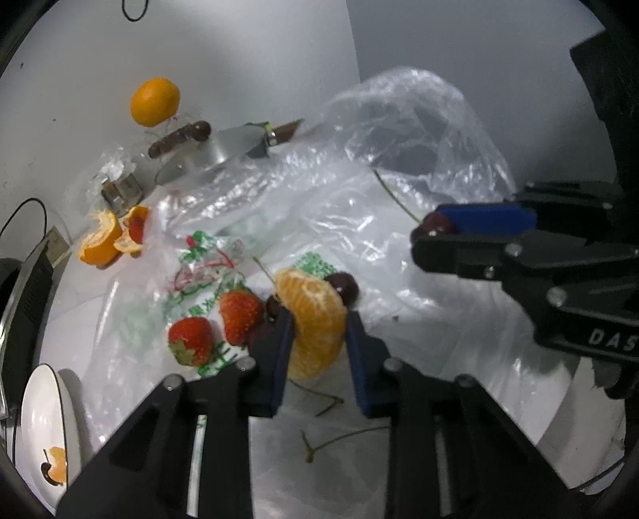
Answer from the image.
**Question:** Camera-to-cherry seen at x=437, y=222 range? A rough figure will do.
**Answer:** 11 centimeters.

**Question:** Camera-to-spot at pixel x=494, y=91 range? A rough figure will do.
**Answer:** 20 centimeters.

**Question:** Camera-to-spot at pixel x=262, y=193 range? A rough figure will do.
**Answer:** 18 centimeters.

